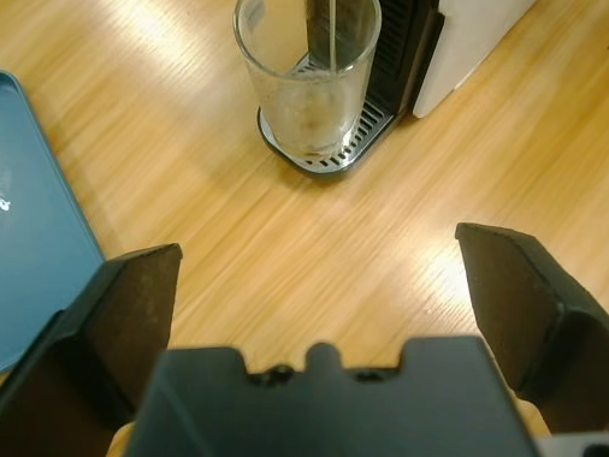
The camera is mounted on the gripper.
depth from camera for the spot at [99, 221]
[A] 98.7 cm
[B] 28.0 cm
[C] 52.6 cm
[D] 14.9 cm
[B]
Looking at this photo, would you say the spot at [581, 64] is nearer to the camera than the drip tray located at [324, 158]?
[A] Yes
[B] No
[B]
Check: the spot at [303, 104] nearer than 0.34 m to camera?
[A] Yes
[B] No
[A]
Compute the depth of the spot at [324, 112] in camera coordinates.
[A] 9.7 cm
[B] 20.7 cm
[B]
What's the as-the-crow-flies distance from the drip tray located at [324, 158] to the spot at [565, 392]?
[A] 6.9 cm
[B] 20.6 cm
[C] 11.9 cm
[B]
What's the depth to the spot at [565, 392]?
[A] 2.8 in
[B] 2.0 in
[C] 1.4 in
[A]
